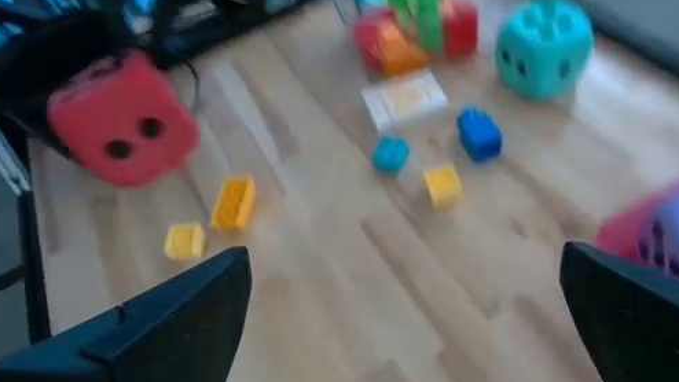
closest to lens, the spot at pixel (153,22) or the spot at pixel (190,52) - the spot at pixel (153,22)
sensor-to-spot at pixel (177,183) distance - 557 millimetres
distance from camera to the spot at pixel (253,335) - 419 millimetres
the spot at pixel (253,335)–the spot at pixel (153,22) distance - 282 millimetres
